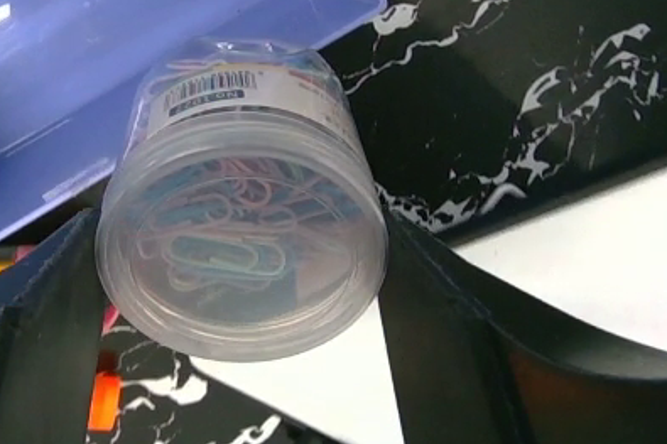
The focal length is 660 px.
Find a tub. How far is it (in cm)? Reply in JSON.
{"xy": [242, 215], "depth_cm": 13.5}
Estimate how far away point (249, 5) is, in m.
0.269
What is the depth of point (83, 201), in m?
0.279
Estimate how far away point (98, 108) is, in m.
0.255
